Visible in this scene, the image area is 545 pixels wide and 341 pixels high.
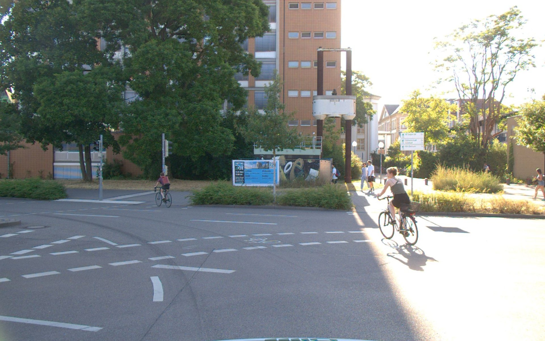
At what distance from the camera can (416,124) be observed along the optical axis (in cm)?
5648

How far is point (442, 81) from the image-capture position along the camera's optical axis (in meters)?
50.7

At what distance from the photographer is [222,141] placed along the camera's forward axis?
34275 mm

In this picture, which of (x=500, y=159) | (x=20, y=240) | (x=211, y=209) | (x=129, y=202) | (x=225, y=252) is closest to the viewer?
(x=225, y=252)

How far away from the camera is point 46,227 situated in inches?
525

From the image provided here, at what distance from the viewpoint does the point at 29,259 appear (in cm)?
843

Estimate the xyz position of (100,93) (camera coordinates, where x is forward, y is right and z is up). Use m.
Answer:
(30.61, -11.82, 4.70)

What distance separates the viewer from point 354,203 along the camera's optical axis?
22688 mm

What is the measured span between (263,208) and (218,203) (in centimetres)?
280

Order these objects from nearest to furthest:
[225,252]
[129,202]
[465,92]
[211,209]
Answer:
[225,252] → [211,209] → [129,202] → [465,92]

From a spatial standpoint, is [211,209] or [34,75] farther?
[34,75]

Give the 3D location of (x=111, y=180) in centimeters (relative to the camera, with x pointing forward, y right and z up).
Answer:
(4170, -1506, -115)

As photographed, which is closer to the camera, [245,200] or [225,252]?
[225,252]

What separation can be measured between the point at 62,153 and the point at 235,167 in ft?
84.6

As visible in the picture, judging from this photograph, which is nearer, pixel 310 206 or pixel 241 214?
pixel 241 214

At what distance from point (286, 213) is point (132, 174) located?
107 feet

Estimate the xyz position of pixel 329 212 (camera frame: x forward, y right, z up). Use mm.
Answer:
(19401, 2238, -1808)

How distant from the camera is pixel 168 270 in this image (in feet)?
25.0

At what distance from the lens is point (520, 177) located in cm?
3922

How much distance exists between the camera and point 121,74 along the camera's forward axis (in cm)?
3253

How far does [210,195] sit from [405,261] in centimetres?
1550

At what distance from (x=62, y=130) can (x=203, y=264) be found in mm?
32891

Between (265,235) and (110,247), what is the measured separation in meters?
3.86
